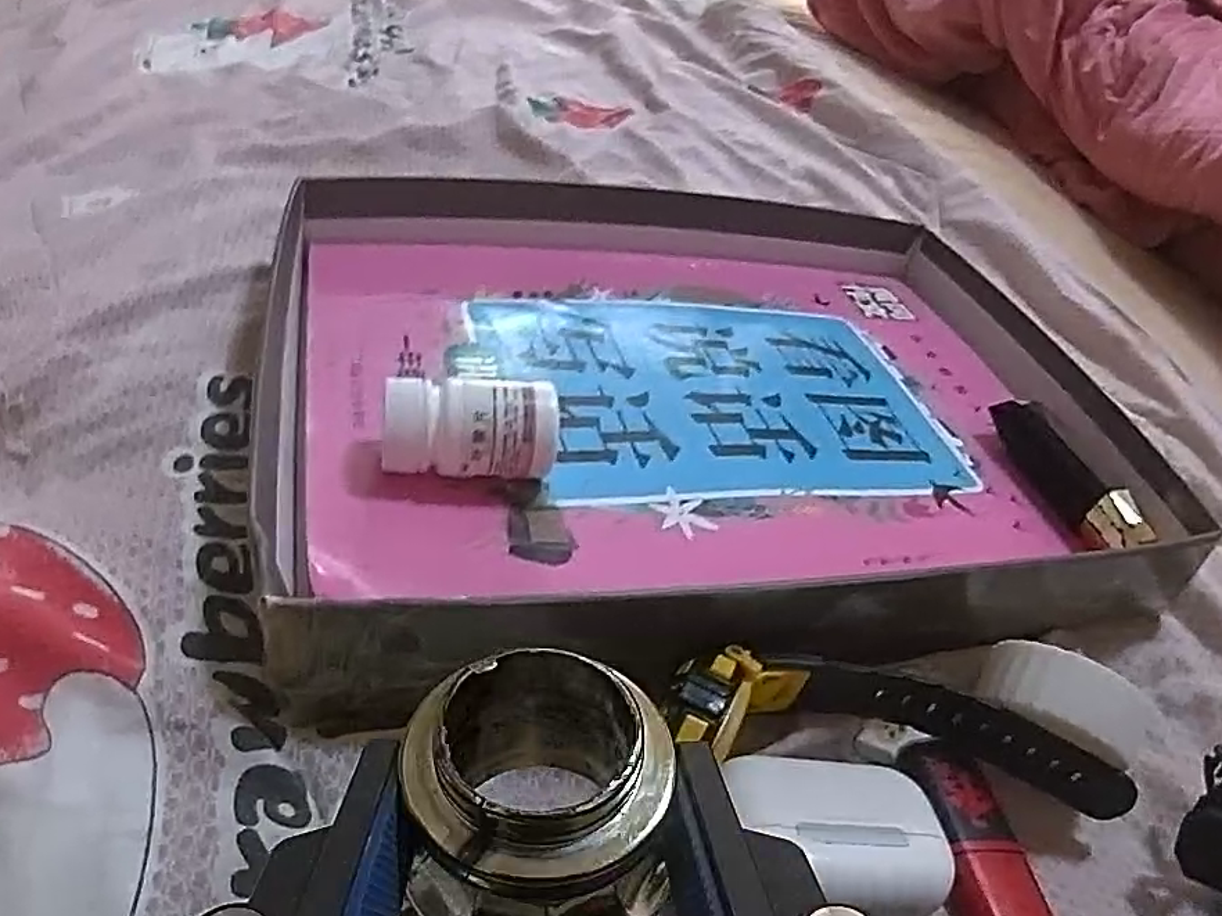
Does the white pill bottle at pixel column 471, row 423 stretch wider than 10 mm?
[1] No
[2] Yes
2
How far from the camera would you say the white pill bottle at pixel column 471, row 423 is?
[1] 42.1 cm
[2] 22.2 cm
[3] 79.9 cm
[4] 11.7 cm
2
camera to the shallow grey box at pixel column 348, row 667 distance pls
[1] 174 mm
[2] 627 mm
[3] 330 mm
1
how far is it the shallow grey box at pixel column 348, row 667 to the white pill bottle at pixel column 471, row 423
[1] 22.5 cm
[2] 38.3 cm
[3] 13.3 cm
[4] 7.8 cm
4
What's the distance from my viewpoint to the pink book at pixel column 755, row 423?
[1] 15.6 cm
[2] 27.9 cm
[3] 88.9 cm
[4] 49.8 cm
2
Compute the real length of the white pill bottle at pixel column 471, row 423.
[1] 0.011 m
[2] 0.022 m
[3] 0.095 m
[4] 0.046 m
4
